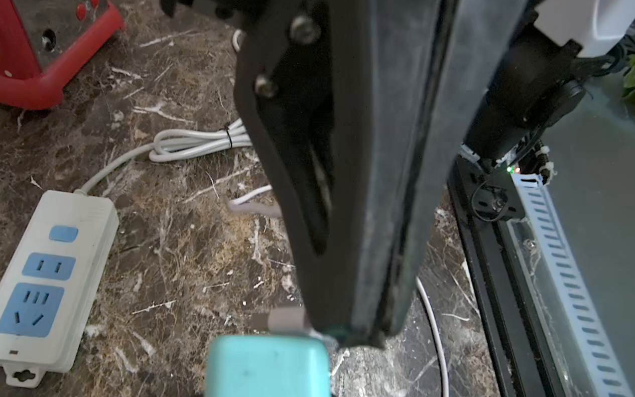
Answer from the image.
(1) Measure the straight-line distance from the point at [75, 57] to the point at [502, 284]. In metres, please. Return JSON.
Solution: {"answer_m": 0.501}
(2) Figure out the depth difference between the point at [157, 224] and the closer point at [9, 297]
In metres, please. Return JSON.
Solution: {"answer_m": 0.095}
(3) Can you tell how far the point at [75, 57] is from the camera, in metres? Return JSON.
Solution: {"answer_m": 0.333}
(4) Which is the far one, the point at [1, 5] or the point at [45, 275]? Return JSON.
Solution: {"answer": "point at [1, 5]"}
